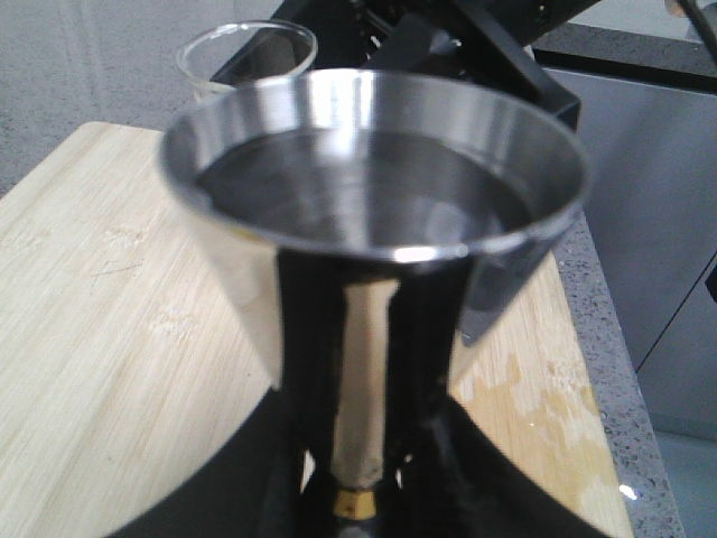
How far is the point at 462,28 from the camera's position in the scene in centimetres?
18.3

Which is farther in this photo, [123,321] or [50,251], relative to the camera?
[50,251]

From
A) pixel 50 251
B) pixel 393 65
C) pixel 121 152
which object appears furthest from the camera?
pixel 121 152

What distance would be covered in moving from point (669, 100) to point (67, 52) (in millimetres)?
728

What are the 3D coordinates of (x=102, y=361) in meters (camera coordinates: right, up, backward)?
(-0.096, -0.043, -0.208)

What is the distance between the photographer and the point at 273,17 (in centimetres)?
22.6

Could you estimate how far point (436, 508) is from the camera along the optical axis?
2.82 inches

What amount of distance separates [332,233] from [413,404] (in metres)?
0.047

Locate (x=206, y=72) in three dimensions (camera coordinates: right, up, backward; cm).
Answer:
(-5.6, 6.4, -20.4)

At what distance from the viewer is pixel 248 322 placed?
0.233ft

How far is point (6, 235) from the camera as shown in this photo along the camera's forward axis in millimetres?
255

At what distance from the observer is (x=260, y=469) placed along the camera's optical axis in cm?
6.8

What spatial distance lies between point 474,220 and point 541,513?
0.059m

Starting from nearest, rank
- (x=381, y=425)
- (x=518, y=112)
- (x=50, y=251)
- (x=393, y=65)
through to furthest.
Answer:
(x=381, y=425) → (x=518, y=112) → (x=393, y=65) → (x=50, y=251)

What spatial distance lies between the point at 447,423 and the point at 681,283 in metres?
1.058

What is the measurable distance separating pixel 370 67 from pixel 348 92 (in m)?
0.091

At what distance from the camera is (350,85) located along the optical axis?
0.340 feet

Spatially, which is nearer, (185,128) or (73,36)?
(185,128)

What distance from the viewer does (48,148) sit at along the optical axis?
34.8 cm

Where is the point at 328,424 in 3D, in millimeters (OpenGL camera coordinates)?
(-4, -24, -75)

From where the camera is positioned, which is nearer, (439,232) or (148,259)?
(439,232)

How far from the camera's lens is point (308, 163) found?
10.8 centimetres

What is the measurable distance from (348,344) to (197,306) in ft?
0.610
